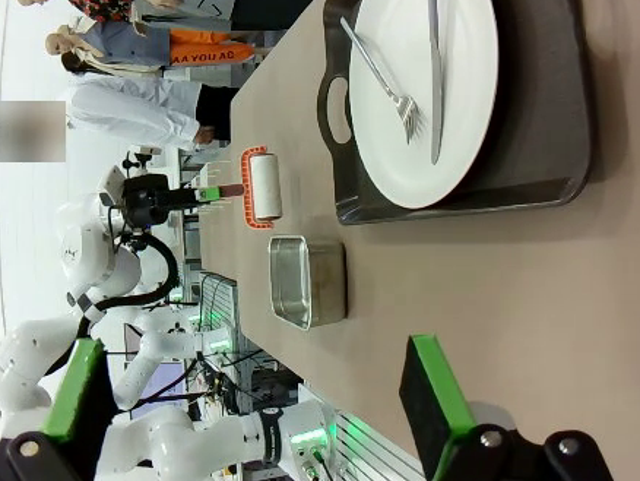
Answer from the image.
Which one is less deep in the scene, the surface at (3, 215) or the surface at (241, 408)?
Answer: The surface at (241, 408)
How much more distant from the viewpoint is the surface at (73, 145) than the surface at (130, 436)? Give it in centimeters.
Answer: 291.9 centimeters
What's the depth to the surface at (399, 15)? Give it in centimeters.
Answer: 50.6 centimeters
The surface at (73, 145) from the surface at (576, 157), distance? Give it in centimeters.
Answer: 428.8 centimeters
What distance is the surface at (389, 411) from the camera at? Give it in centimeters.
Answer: 60.5 centimeters
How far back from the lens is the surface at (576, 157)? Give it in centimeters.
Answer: 32.7 centimeters
